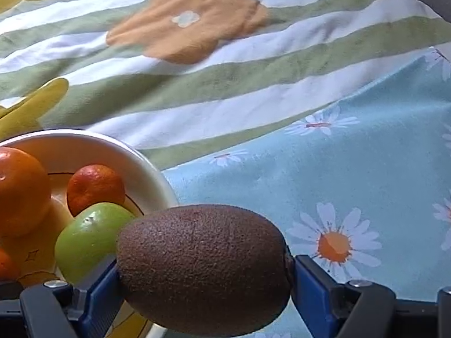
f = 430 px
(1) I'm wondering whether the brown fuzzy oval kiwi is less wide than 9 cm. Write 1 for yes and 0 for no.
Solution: 1
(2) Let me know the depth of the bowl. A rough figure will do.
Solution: About 29 cm from the camera.
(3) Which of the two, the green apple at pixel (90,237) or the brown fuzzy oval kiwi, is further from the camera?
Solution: Farther: the green apple
